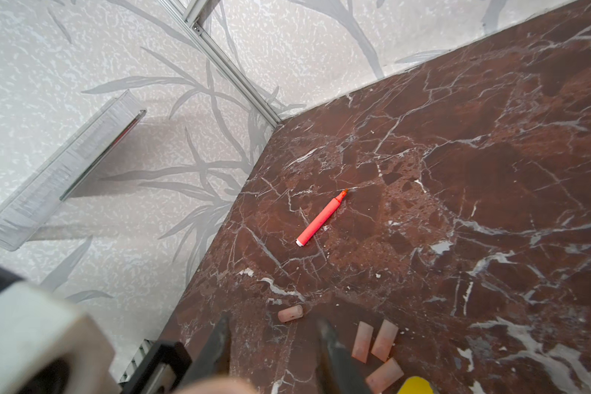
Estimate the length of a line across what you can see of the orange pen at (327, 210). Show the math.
Actual size: about 12.3 cm
Edge pixels: (297, 244), (346, 190)
Size in the image = sqrt((346 - 297)^2 + (244 - 190)^2) = 73 px
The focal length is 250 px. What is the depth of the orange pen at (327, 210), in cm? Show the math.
Distance from the camera = focal length * actual size / size in the image = 250 * 12.3 / 73 = 42.1 cm
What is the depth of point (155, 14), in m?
0.699
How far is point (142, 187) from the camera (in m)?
0.663
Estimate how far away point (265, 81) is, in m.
0.804
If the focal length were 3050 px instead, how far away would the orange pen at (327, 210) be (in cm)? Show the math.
Distance from the camera = focal length * actual size / size in the image = 3050 * 12.3 / 73 = 513.9 cm
